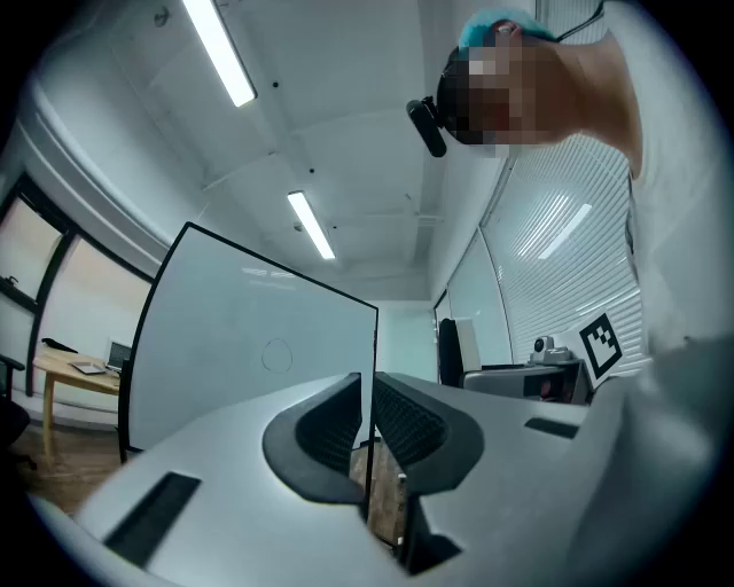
Guess how far the spot at pixel 385,300 is from the lens. Round it. Say it as you would aloud. Answer: Eleven feet
Give me the depth of the spot at pixel 465,261. Round it. Say it as you would aloud. Answer: Five feet
I want to know how far the spot at pixel 465,261 is from the spot at pixel 367,155. Round it. Say it as you would aloud. Answer: Five feet
the depth at the spot at pixel 255,306? Round it. Say it as you would aloud. Answer: Two feet
How far are the spot at pixel 255,306 and the spot at pixel 476,294 from each other? Round it. Say it as you would aloud. Answer: Five feet
What's the camera's distance to the spot at pixel 393,325? Round it. Say it as you would aloud. Answer: Ten feet
Is the spot at pixel 367,155 farther from the camera than the spot at pixel 476,294, or is it the other way around? Answer: The spot at pixel 367,155
